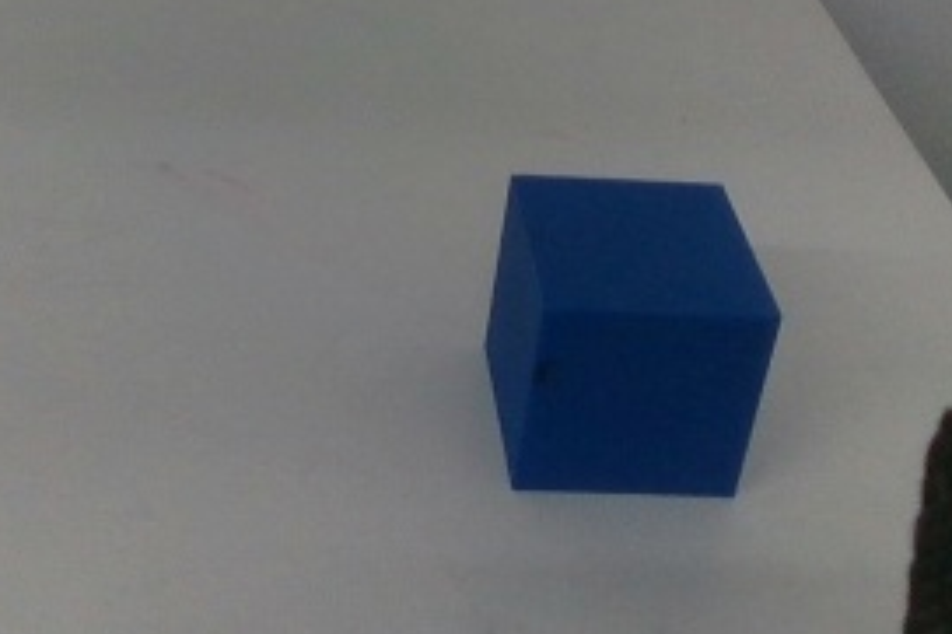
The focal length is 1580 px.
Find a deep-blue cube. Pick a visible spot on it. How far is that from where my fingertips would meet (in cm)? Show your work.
Where the fingertips would meet: at (434, 522), depth ≈ 11.9 cm
Deep-blue cube: at (635, 313), depth ≈ 31.9 cm
Ahead = object depth − fingertip depth = 31.9 − 11.9 = 20.0 cm
Right of the fingertips ≈ 5.3 cm
Down from the fingertips ≈ 1.2 cm
Distance = √(ahead² + right² + down²) = √(20.0² + 5.3² + 1.2²) = 20.7 cm
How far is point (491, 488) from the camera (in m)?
0.34
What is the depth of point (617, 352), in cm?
32.4
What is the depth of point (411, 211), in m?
0.44
